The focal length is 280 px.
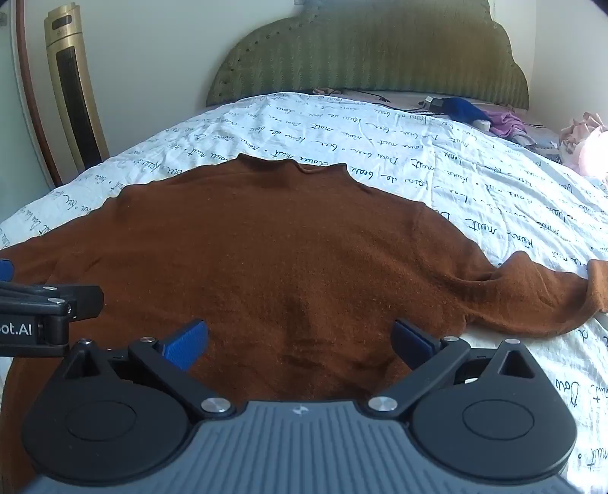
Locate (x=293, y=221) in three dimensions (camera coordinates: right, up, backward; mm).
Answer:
(-5, 34, -305)

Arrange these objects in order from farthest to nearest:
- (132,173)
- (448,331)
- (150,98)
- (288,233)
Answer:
(150,98) → (132,173) → (288,233) → (448,331)

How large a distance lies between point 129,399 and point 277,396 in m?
0.130

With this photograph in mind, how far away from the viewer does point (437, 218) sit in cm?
30.8

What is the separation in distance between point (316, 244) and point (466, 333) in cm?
16.2

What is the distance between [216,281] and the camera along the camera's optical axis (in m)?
0.243

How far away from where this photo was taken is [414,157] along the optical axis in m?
0.435

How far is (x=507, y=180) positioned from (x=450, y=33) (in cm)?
121.3

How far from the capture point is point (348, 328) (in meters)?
0.207

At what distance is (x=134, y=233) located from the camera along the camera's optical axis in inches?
11.57

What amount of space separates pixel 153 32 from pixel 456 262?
1173mm

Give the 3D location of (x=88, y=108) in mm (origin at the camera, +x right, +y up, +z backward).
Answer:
(-682, 468, -643)

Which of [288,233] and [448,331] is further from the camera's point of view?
[288,233]

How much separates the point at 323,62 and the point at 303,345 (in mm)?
1143

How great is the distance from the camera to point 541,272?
23.3 cm

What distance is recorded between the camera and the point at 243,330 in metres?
0.207

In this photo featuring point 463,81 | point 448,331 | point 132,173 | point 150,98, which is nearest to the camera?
point 448,331

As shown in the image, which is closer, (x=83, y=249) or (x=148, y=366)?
(x=148, y=366)

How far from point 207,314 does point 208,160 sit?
0.958 feet

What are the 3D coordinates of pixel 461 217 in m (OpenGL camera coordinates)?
(0.209, 0.046, -0.322)

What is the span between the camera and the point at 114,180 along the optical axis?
38.8 cm

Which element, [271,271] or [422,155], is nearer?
[271,271]

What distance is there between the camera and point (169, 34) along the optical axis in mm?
743
